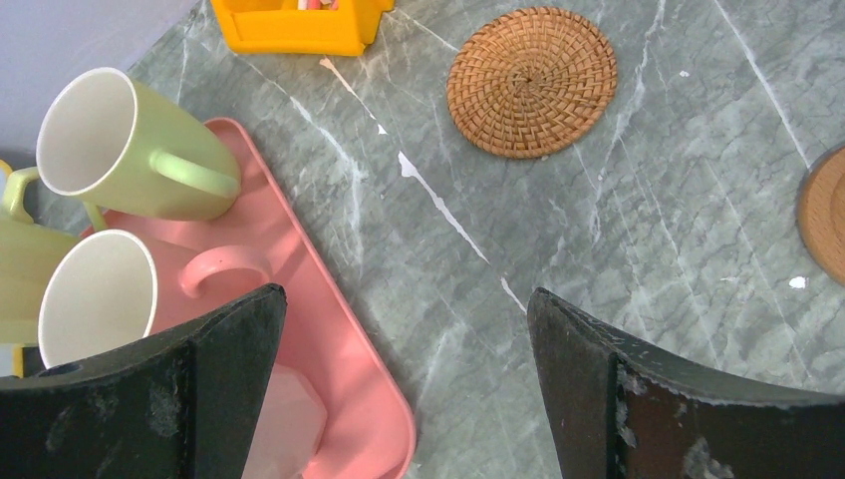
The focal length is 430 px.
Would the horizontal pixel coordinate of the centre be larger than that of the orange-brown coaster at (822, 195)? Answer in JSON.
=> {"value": "no"}
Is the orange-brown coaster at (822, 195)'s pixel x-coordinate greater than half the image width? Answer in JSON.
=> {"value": "yes"}
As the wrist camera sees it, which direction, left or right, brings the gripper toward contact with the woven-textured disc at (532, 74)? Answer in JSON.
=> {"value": "right"}
